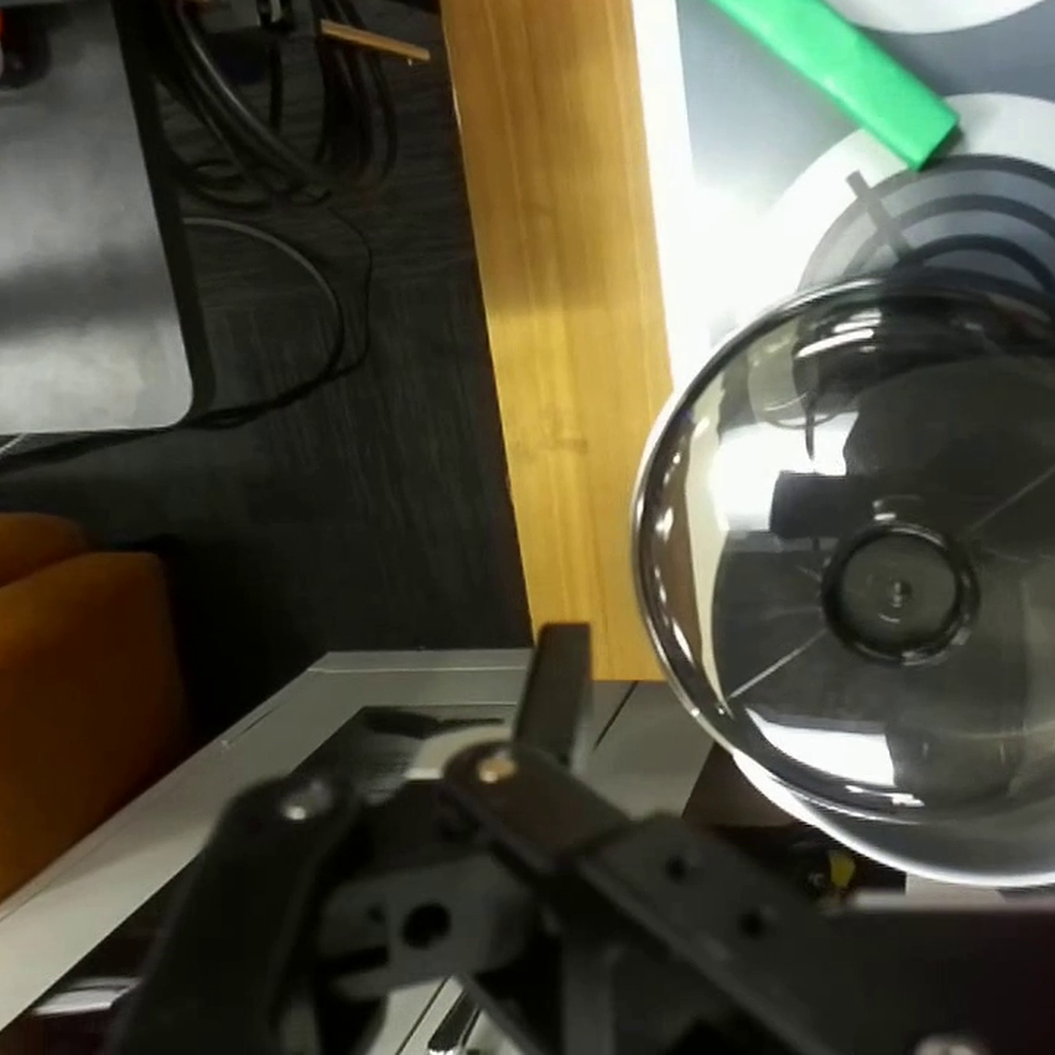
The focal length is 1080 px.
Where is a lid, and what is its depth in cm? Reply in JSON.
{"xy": [928, 539], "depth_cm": 20.0}
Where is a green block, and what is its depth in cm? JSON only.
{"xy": [862, 75], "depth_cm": 23.7}
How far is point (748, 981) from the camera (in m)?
0.079
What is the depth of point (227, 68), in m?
0.460
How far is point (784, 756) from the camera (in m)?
0.237
